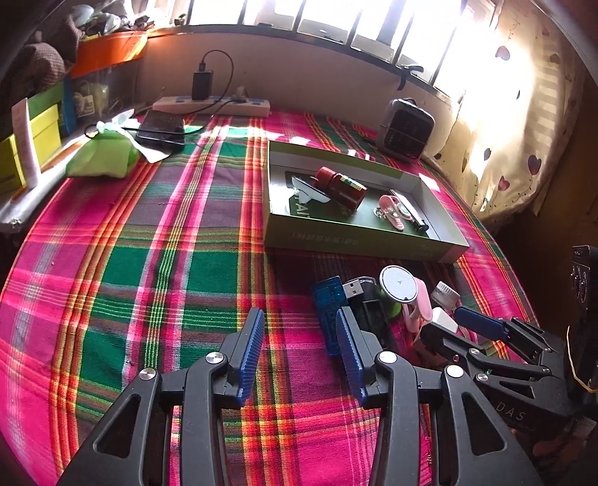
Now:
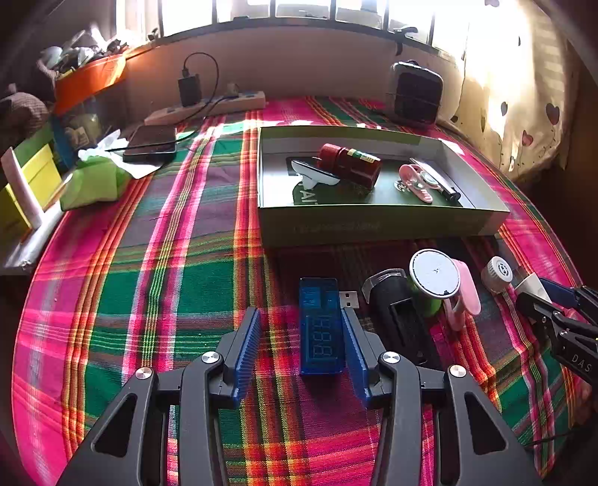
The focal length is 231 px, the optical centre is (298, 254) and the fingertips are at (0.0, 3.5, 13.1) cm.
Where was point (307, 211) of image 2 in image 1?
[304, 223]
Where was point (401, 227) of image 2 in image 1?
[375, 247]
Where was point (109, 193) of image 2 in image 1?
[119, 169]
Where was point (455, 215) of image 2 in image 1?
[420, 243]
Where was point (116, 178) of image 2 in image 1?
[128, 157]
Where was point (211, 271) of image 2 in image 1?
[218, 258]
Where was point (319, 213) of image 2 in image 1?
[313, 225]
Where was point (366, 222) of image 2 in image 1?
[349, 239]
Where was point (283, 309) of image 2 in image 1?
[278, 297]
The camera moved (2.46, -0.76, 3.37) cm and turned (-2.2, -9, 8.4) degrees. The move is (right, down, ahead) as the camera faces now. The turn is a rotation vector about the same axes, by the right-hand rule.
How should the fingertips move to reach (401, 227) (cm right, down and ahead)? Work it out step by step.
In image 1: (375, 247)
Lens distortion: too large to triangulate
Estimated depth ≈ 15.7 cm
Right of the camera ≈ 7.5 cm
Down from the camera ≈ -1.9 cm
From the fingertips = (right, down, depth) − fingertips = (7.5, -1.9, 15.7) − (0.0, 3.5, 13.1) = (7.5, -5.4, 2.6) cm
Between the fingers? no
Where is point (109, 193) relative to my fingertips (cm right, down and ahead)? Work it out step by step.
In image 1: (119, 169)
Lens distortion: too large to triangulate
Estimated depth ≈ 18.8 cm
Right of the camera ≈ -21.3 cm
Down from the camera ≈ -6.9 cm
From the fingertips = (right, down, depth) − fingertips = (-21.3, -6.9, 18.8) − (0.0, 3.5, 13.1) = (-21.3, -10.4, 5.7) cm
Between the fingers? no
